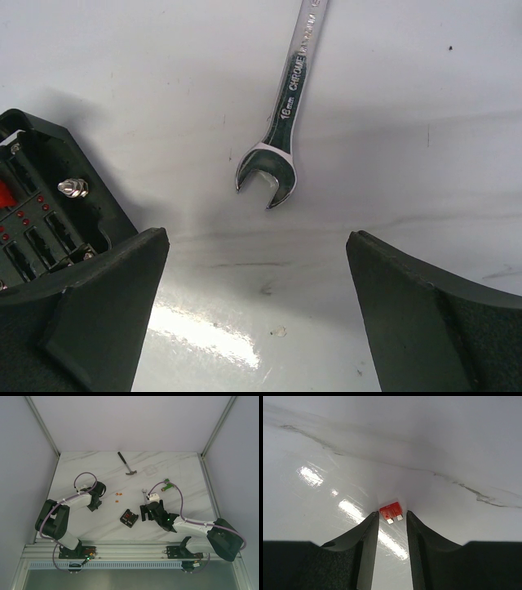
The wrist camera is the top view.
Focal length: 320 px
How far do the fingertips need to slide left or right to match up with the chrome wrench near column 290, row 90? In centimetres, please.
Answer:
2 cm right
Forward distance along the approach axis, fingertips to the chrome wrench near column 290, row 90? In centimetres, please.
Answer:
about 8 cm
